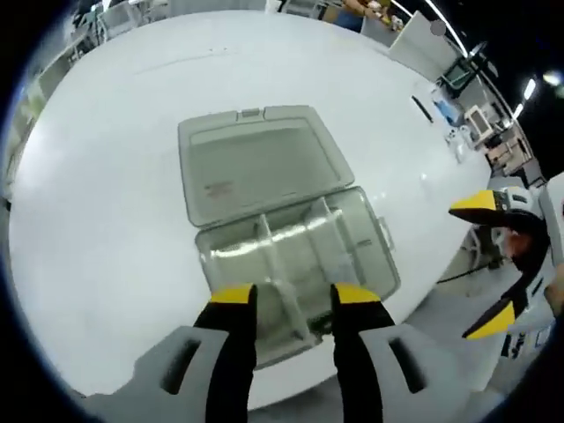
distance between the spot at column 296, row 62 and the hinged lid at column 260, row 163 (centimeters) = 31.9
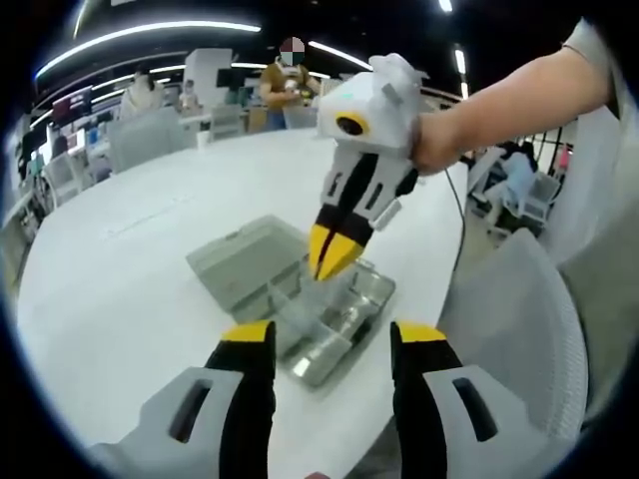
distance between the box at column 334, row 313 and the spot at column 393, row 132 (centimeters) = 21.9
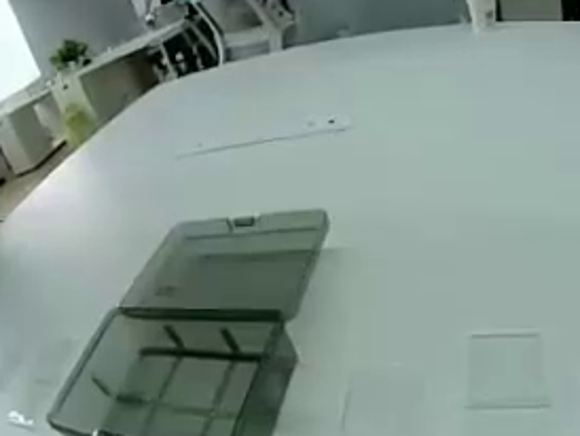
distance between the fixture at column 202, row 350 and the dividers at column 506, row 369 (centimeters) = 22.8
